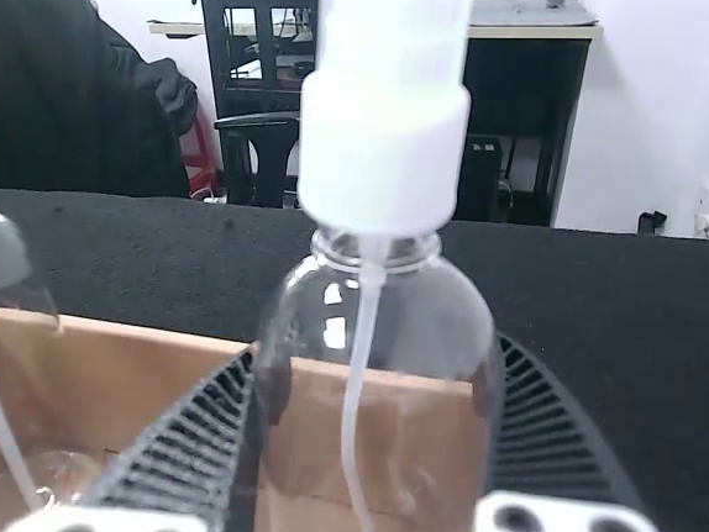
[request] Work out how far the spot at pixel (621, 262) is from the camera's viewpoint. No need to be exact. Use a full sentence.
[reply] From the viewpoint of this photo, the spot at pixel (621, 262) is 26 cm away.
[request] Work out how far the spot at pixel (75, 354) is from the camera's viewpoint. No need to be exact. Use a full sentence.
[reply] From the viewpoint of this photo, the spot at pixel (75, 354) is 18 cm away.
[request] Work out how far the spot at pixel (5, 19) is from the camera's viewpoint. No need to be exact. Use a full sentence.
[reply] From the viewpoint of this photo, the spot at pixel (5, 19) is 67 cm away.
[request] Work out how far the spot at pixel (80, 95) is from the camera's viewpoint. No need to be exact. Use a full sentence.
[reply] From the viewpoint of this photo, the spot at pixel (80, 95) is 77 cm away.
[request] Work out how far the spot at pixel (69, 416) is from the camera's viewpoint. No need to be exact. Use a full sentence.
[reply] From the viewpoint of this photo, the spot at pixel (69, 416) is 19 cm away.
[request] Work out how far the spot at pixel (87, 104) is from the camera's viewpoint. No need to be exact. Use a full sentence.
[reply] From the viewpoint of this photo, the spot at pixel (87, 104) is 78 cm away.
